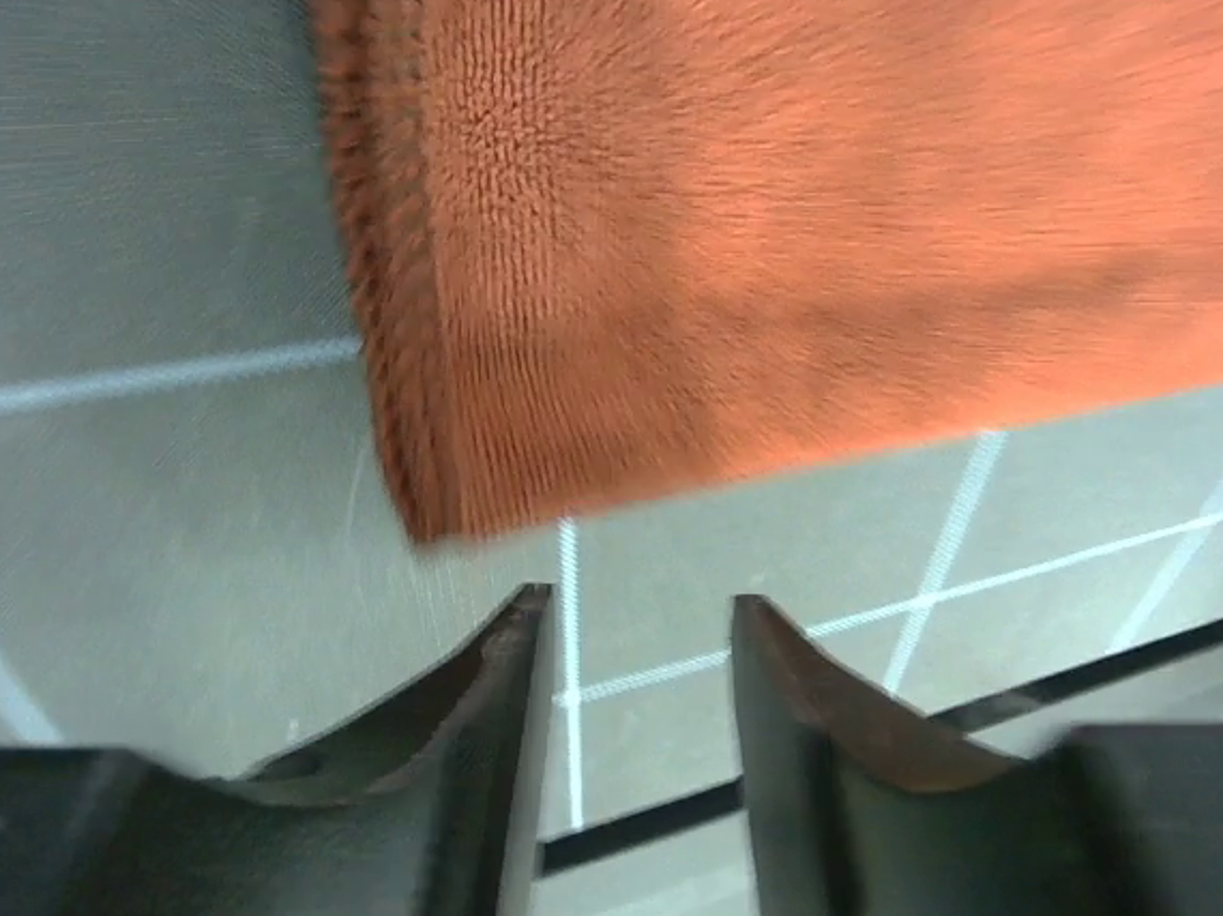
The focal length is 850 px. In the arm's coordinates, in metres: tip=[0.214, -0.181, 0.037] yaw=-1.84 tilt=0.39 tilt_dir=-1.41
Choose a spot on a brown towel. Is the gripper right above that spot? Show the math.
Brown towel: pixel (685, 237)
Going straight down, the gripper lands at: (593, 507)
Offset right in the picture ≈ 0.012 m
Offset up in the picture ≈ 0.060 m
Picture right, in the arm's axes = (cos(yaw), sin(yaw)) = (cos(-1.84), sin(-1.84)) = (-0.266, -0.964)
Picture up, in the arm's axes = (-sin(yaw), cos(yaw)) = (0.964, -0.266)
Move = offset right × picture right + offset up × picture up = 0.012 × (-0.266, -0.964) + 0.060 × (0.964, -0.266) = (0.055, -0.028) m
Goal = tip + move = (0.214, -0.181) + (0.055, -0.028) = (0.269, -0.209) m
Length of the move = √(0.055² + (-0.028)²) = 0.062 m
Lined up (within 0.02 m)? 0.062 ≥ 0.02, so no
